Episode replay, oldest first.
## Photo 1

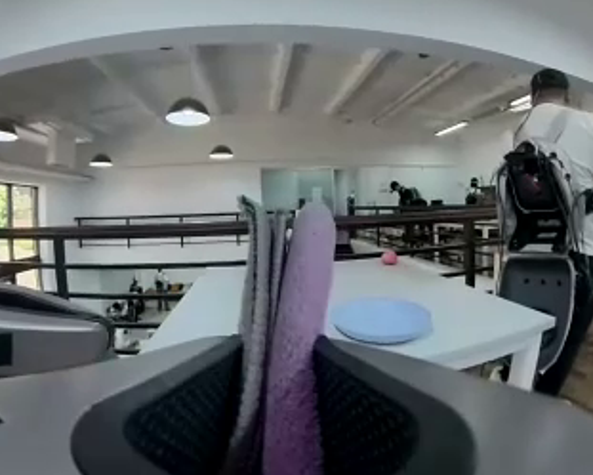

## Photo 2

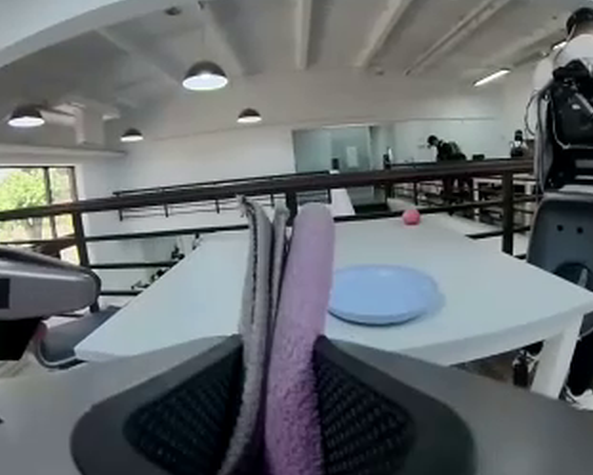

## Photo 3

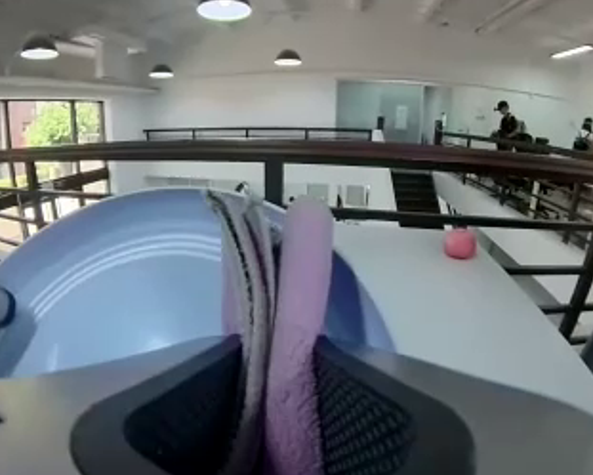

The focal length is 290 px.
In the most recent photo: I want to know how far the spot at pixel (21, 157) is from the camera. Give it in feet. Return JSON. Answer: {"result_ft": 3.6}
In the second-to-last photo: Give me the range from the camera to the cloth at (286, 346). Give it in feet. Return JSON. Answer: {"result_ft": 0.3}
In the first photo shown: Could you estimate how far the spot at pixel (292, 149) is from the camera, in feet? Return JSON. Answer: {"result_ft": 21.2}
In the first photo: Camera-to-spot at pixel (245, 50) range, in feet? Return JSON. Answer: {"result_ft": 13.3}
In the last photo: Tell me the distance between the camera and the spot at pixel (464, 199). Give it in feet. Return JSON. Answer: {"result_ft": 13.7}
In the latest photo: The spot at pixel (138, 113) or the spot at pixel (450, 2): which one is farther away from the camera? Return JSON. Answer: {"result": "spot at pixel (138, 113)"}
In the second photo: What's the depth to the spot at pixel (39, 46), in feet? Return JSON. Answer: {"result_ft": 4.1}
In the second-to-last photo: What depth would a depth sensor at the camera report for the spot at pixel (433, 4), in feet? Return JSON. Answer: {"result_ft": 10.9}
